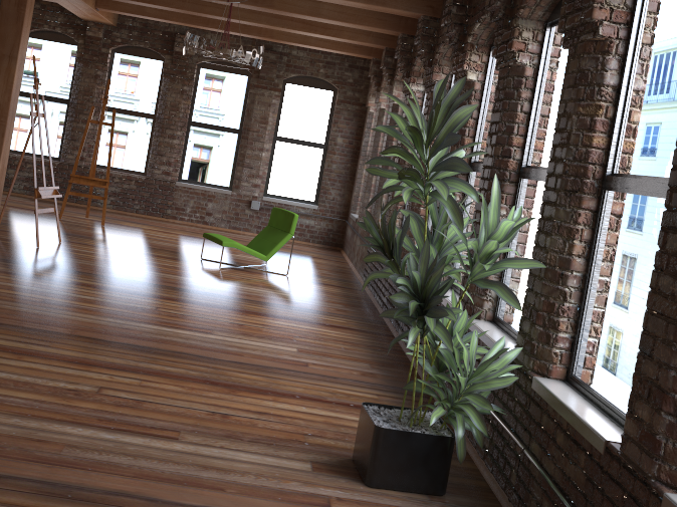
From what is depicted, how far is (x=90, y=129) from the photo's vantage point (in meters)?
14.7

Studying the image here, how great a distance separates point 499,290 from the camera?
430cm

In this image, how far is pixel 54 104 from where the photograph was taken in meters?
14.8

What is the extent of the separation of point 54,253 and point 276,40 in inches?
198

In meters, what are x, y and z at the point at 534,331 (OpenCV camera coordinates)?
(1.00, 0.39, 4.62)

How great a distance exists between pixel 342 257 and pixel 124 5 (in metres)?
5.13

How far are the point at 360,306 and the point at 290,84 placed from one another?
632cm

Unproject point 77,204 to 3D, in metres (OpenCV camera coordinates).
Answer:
(-4.39, -0.83, 14.86)

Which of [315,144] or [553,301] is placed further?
[315,144]

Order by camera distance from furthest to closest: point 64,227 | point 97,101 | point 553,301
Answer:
point 97,101 → point 64,227 → point 553,301

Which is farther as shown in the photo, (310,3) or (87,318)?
(310,3)

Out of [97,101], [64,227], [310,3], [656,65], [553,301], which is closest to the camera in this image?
[656,65]

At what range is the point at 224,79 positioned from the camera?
1498 cm

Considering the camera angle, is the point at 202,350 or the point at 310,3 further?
the point at 310,3

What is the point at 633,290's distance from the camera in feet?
12.9

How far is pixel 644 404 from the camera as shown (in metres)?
3.30

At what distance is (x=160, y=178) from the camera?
14918mm

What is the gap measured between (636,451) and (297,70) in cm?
1225

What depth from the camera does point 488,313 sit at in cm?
597

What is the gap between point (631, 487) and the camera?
131 inches

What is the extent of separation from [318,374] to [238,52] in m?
3.39

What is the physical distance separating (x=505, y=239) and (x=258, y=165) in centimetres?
1102

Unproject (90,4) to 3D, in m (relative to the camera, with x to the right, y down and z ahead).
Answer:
(-3.55, -3.56, 12.39)
